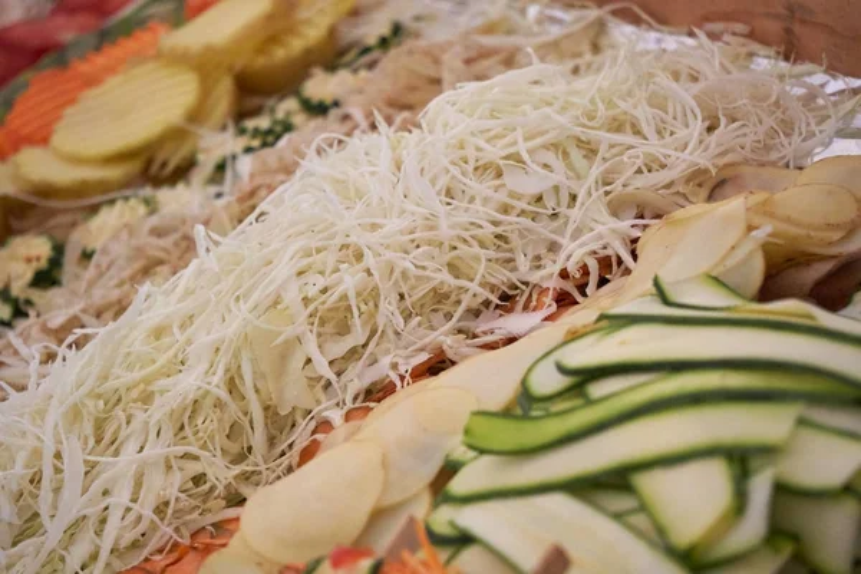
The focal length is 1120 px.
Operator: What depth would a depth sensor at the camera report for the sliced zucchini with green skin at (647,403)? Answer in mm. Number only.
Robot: 415
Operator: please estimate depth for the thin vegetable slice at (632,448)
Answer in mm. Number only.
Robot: 407
